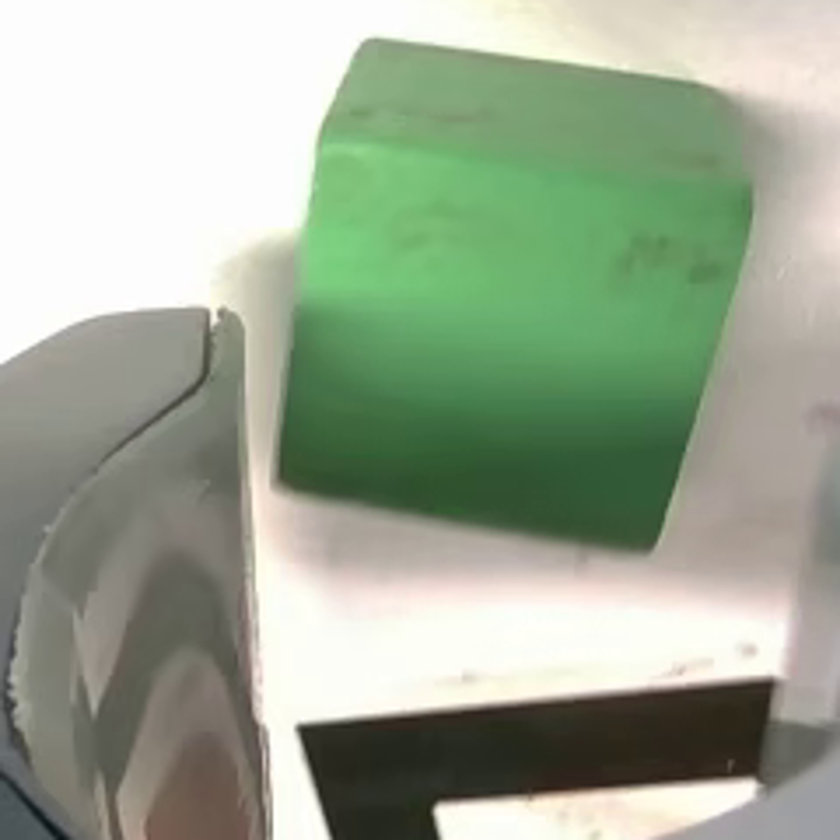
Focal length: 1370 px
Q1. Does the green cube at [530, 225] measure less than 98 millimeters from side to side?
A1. yes

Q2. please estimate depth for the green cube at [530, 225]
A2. 126 millimeters

